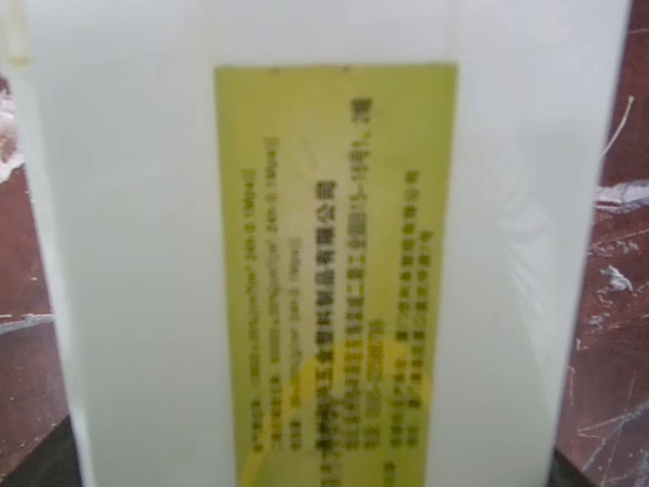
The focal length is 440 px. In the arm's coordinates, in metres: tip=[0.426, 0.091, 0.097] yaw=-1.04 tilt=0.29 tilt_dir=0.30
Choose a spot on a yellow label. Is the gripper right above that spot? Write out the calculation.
Yellow label: at (335, 141)
Going straight down, the gripper lands at: (295, 434)
Error right in the picture ≈ 0.003 m
Error up in the picture ≈ 0.062 m
Picture right, in the arm's axes = (cos(yaw), sin(yaw)) = (cos(-1.04), sin(-1.04)) = (0.506, -0.862)
Picture up, in the arm's axes = (-sin(yaw), cos(yaw)) = (0.862, 0.506)
Move = error right × picture right + error up × picture up = 0.003 × (0.506, -0.862) + 0.062 × (0.862, 0.506) = (0.055, 0.029) m
New position = tip + move = (0.426, 0.091) + (0.055, 0.029) = (0.481, 0.120) m
Length of the move = √(0.055² + 0.029²) = 0.062 m
Lined up (within 0.02 m)? 0.062 ≥ 0.02, so no
